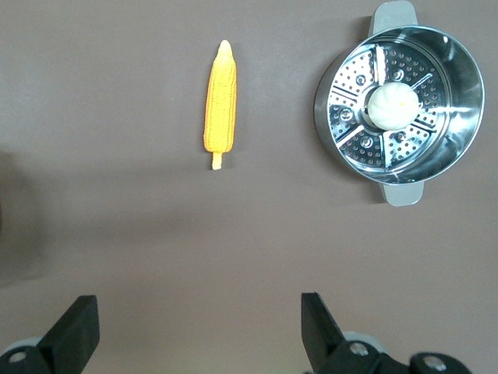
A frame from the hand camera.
From the fingertips, the distance to the corn comes to 17 in.
